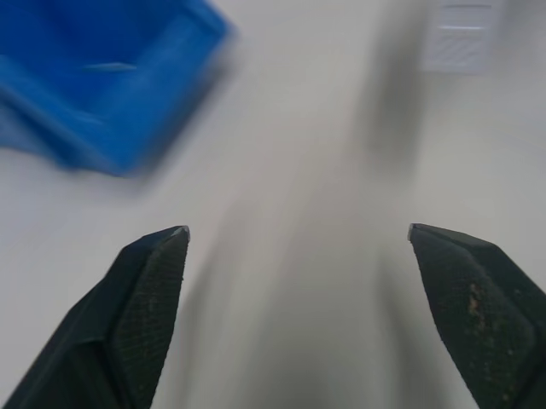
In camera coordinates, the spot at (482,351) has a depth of 7 centimeters.
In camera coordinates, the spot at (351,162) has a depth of 17 centimeters.
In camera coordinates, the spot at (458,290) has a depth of 8 centimeters.
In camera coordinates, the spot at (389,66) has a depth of 21 centimeters.
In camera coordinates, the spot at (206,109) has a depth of 21 centimeters.
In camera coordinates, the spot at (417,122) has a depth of 18 centimeters.
